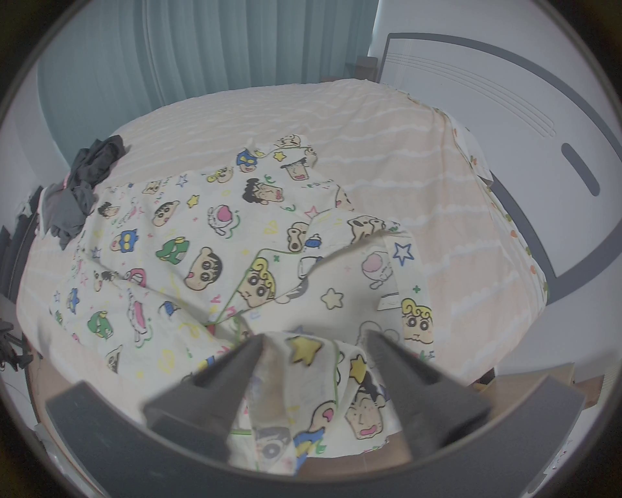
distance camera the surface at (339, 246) 171 millimeters
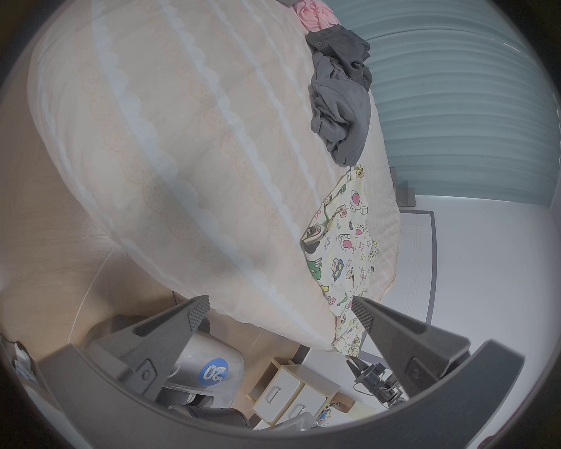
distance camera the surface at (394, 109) 965 millimeters
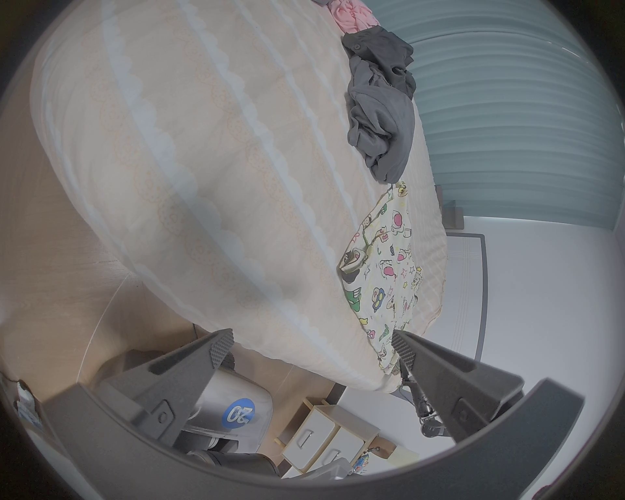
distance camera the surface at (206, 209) 105 millimeters
